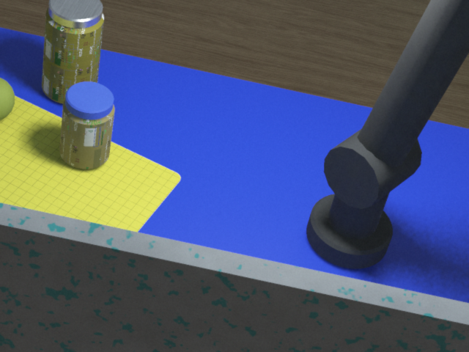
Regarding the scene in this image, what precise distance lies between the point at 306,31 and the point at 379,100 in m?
2.021

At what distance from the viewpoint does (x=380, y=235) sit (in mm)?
1444

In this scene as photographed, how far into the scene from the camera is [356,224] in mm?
1411

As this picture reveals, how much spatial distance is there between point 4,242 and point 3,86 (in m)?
0.757

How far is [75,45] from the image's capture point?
4.914ft

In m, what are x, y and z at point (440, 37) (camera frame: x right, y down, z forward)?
(0.219, -0.148, 1.183)

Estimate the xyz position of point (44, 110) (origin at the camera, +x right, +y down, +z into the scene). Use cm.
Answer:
(-26.8, -9.2, 156.1)

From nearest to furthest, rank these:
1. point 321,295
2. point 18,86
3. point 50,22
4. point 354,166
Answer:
point 321,295 < point 354,166 < point 50,22 < point 18,86

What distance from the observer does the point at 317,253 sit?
1444 millimetres

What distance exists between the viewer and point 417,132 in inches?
51.14

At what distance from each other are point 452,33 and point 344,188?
0.898ft

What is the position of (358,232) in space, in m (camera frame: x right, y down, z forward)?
(0.159, 0.073, 1.422)

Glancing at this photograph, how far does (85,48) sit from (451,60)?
53.5 cm

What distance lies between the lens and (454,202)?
5.134ft

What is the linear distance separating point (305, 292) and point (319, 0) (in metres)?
2.727

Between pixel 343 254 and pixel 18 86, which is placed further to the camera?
pixel 18 86

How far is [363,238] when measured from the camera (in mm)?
1433

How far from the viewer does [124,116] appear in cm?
158.0

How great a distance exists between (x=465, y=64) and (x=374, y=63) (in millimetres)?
291

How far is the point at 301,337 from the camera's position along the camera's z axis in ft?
2.631

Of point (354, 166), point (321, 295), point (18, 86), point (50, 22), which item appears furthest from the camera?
point (18, 86)

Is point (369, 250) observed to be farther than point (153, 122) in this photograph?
No

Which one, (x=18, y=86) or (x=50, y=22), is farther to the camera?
(x=18, y=86)
